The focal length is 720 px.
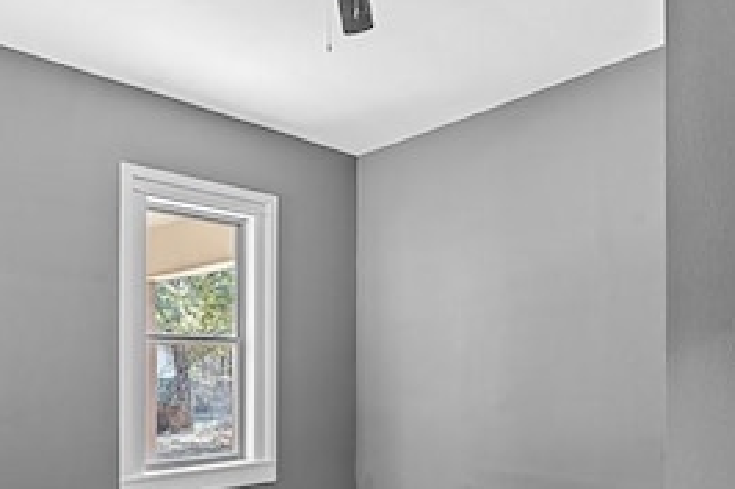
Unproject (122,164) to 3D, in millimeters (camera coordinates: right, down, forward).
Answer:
(-1385, -412, 4417)

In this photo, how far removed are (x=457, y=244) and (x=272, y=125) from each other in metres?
1.49

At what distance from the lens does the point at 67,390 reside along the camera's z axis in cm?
398

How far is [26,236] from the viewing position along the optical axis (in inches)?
157

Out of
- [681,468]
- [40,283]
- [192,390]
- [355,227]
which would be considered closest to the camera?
[681,468]

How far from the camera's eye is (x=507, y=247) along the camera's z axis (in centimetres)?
461

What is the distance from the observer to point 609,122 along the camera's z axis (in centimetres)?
416

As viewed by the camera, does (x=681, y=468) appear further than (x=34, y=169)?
No

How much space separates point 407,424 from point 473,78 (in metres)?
2.33

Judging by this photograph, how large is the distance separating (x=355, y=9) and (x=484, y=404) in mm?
2634

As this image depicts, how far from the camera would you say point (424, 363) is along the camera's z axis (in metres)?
4.99

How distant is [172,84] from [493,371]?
2.59m

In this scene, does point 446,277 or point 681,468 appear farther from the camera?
point 446,277

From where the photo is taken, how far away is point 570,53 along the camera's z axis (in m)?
4.04

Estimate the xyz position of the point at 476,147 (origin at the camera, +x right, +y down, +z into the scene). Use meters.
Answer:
(0.74, -0.59, 4.90)

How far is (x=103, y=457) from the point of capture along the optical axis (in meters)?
4.02

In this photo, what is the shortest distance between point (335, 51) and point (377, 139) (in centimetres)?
141

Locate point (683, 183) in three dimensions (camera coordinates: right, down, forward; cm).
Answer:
(118, -21, 267)

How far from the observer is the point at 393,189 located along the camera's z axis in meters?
5.41

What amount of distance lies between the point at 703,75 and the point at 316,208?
10.4ft

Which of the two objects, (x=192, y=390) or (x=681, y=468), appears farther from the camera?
(x=192, y=390)

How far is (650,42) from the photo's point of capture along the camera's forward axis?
12.8 feet

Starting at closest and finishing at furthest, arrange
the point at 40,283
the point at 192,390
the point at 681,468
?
the point at 681,468 → the point at 40,283 → the point at 192,390
